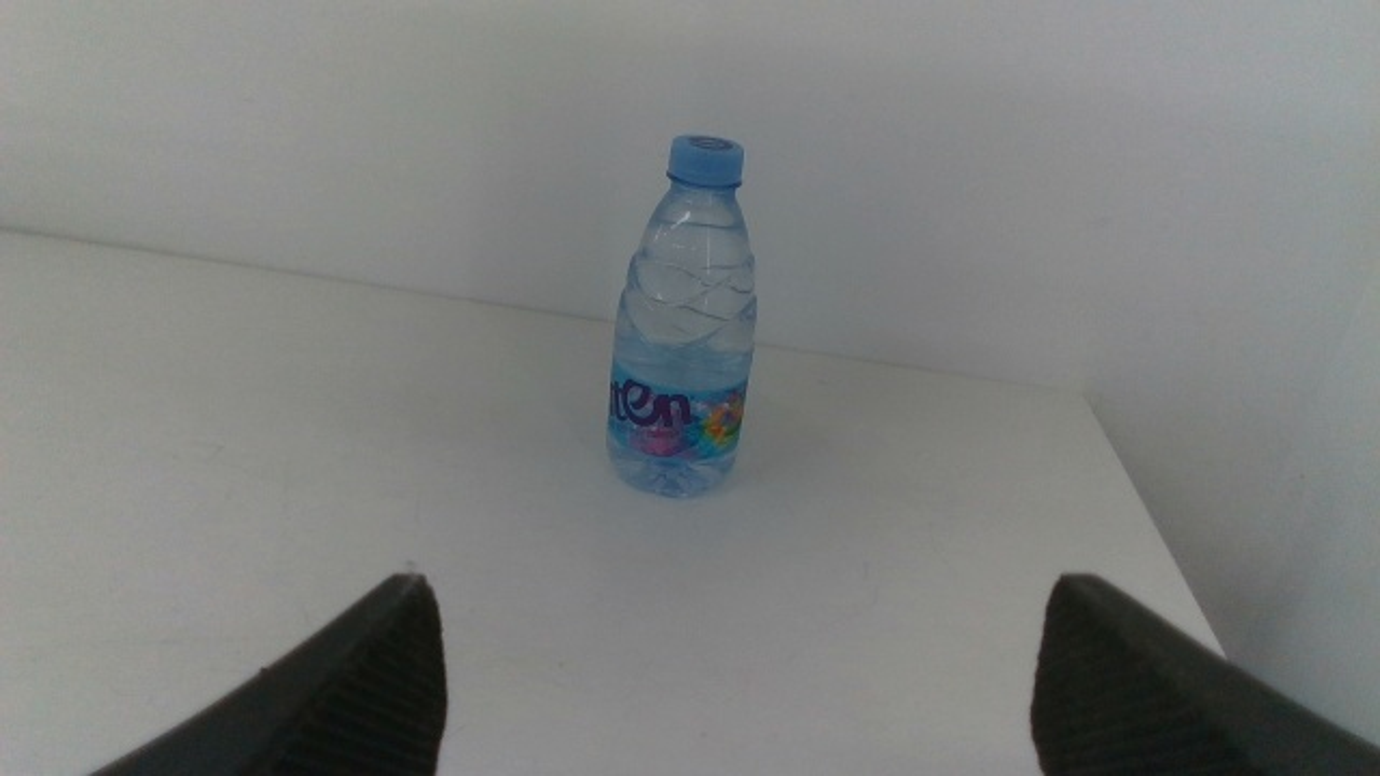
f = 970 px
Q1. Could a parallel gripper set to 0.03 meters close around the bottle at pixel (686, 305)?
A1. no

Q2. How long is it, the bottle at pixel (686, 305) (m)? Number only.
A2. 0.167

